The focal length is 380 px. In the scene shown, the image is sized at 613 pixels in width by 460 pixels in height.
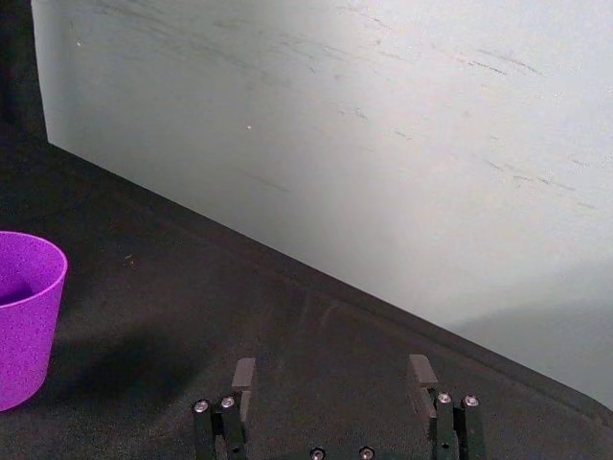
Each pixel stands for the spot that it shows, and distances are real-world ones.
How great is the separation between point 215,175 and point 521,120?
0.560m

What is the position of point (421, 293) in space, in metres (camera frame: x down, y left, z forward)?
(0.123, -0.226, 0.734)

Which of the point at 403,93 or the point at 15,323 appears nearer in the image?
the point at 15,323

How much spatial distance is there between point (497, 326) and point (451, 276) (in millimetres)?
131

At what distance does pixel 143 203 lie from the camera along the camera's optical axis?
435mm

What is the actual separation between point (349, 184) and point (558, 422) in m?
0.468

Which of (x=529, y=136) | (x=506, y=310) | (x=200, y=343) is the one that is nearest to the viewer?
(x=200, y=343)

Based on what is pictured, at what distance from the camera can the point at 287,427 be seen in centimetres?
26.6

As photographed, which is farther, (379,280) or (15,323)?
(379,280)

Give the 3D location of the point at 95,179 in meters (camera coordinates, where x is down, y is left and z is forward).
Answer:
(-0.061, 0.252, 0.449)

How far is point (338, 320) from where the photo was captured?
0.369 metres

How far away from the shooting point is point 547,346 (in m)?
0.689

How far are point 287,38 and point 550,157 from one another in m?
0.466

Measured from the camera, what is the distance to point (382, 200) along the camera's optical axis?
691 mm

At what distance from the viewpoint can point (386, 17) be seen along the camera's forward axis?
58.2 cm

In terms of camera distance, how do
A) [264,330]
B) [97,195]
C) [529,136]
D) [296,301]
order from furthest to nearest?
[529,136] → [97,195] → [296,301] → [264,330]

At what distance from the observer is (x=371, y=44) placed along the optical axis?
0.603m

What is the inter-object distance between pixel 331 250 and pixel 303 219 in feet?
0.278

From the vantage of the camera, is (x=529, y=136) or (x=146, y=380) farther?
(x=529, y=136)

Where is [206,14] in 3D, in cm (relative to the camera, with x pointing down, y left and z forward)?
(-38.7, 17.8, 67.0)

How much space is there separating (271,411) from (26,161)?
0.406 metres

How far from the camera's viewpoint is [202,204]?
819 mm

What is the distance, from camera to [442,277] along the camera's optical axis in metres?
0.708
